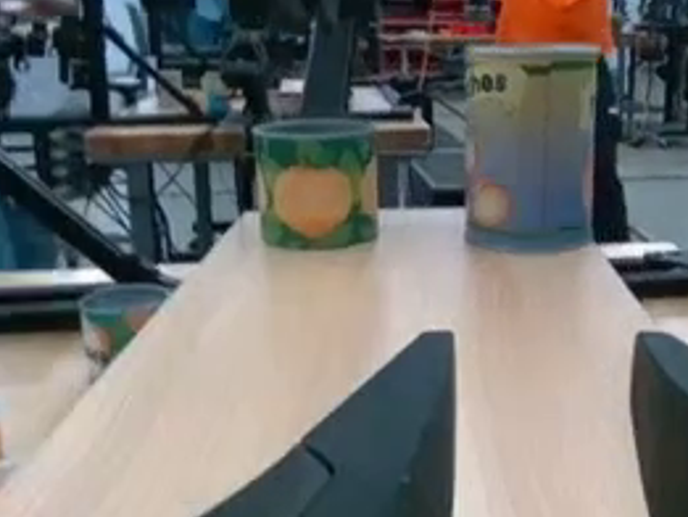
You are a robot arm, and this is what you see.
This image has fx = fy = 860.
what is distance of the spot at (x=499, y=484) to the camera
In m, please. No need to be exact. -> 0.22 m or so.
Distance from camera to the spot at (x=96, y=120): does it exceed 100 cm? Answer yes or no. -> yes
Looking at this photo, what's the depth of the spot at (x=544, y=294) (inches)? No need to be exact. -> Maybe 14 in.
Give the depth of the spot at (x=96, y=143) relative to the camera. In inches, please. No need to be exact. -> About 70 in.
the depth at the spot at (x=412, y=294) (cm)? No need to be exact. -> Close to 37 cm.
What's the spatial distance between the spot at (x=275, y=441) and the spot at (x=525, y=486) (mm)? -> Somewhere around 74 mm.
